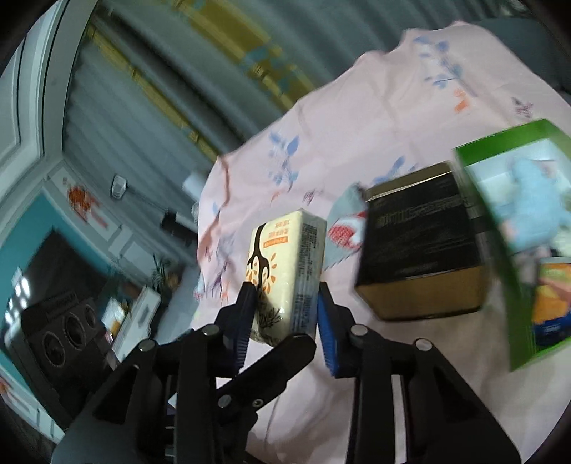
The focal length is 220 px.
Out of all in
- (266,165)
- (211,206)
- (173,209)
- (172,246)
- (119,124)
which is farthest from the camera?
(172,246)

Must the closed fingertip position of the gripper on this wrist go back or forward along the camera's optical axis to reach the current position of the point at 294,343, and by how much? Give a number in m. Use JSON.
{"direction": "back", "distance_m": 0.040}

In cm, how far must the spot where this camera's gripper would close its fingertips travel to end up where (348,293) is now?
19.7

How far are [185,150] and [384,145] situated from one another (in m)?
1.306

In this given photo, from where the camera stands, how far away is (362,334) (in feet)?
0.248

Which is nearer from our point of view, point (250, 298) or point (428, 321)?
point (250, 298)

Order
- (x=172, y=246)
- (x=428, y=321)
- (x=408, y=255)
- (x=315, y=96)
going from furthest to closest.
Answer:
(x=172, y=246), (x=315, y=96), (x=428, y=321), (x=408, y=255)

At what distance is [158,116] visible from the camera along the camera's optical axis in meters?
1.139

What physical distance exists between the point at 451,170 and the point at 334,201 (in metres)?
0.288

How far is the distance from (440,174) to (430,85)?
1.280 feet

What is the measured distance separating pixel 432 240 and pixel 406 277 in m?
0.041

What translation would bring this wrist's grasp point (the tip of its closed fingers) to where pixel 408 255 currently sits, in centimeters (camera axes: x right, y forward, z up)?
(10.2, 3.6, 1.7)

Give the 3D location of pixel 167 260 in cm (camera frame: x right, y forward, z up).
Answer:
(-143.0, 235.5, -32.4)

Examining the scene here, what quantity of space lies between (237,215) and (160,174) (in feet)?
3.728

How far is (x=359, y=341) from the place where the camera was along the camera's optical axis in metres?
0.073

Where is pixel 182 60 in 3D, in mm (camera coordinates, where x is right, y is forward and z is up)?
(-566, 812, 943)

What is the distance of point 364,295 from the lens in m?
0.188

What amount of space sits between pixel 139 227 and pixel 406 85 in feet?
8.373

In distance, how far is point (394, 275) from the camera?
0.164 meters

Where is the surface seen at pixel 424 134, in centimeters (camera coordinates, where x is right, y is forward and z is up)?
(31.4, 38.9, 22.5)

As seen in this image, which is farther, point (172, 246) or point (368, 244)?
point (172, 246)

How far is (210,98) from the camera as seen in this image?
1.012m

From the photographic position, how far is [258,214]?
726 millimetres

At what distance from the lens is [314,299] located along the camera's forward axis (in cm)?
11.0

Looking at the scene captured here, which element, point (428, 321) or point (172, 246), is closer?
point (428, 321)

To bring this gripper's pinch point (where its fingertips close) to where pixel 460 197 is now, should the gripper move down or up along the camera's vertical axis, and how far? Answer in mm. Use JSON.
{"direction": "up", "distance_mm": 70}

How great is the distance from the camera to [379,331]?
0.224 metres
